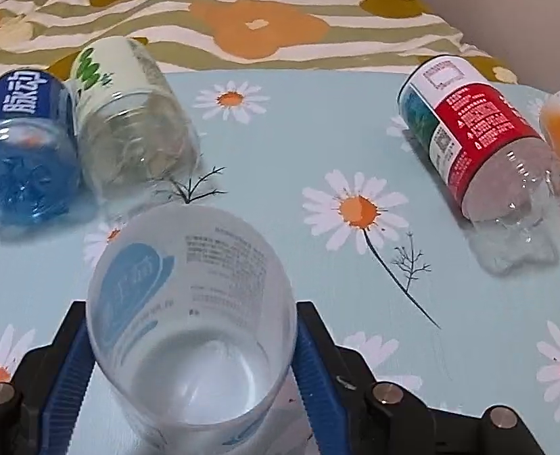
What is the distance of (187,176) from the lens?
239 millimetres

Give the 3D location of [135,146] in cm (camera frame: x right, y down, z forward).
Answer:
(-7.3, -4.2, 20.1)

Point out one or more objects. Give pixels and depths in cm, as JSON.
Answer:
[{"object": "translucent white cup", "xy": [190, 329], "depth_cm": 13.0}, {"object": "striped floral bed", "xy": [222, 11], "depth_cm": 81.0}, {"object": "daisy tablecloth", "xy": [424, 356], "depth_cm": 17.4}]

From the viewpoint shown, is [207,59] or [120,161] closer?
[120,161]

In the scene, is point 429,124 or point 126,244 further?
point 429,124

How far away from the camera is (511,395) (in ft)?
0.528

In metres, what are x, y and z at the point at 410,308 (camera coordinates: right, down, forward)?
(0.064, 0.038, 0.191)

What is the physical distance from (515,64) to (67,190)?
3.223 feet

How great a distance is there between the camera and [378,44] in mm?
740

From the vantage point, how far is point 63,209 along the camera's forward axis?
211 mm

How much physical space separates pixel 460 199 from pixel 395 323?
0.079 m

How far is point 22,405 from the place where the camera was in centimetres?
6.6

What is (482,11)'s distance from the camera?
34.92 inches

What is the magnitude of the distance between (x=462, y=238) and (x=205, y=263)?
0.158 metres

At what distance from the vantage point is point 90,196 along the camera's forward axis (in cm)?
22.5

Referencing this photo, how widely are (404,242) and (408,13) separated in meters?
0.833

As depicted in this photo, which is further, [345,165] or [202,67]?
[202,67]

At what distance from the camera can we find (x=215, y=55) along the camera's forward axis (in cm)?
69.0
